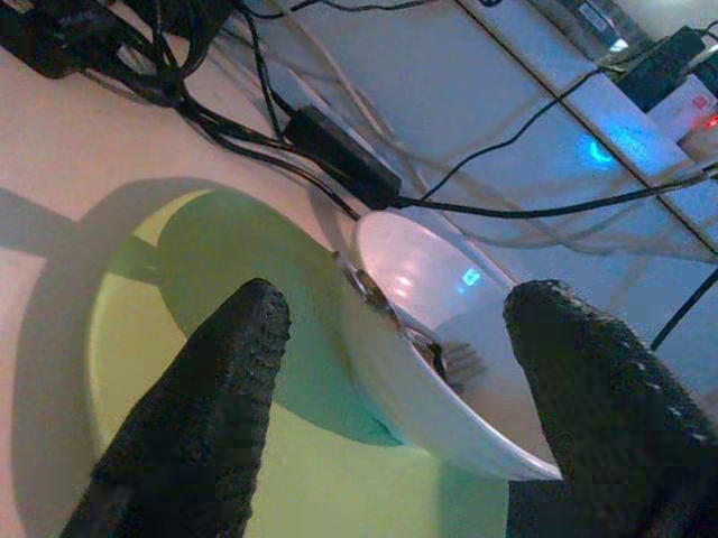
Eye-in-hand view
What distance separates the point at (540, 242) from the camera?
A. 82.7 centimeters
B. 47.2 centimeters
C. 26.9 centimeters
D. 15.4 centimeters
B. 47.2 centimeters
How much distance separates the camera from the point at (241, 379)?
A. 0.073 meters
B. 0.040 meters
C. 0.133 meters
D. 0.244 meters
A. 0.073 meters
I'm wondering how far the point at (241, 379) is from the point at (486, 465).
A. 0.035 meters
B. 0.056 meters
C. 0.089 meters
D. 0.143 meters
D. 0.143 meters
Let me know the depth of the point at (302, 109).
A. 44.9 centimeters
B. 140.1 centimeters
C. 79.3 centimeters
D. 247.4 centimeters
A. 44.9 centimeters
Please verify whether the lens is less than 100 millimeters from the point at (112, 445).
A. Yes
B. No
A. Yes
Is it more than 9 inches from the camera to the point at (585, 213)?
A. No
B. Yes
B. Yes
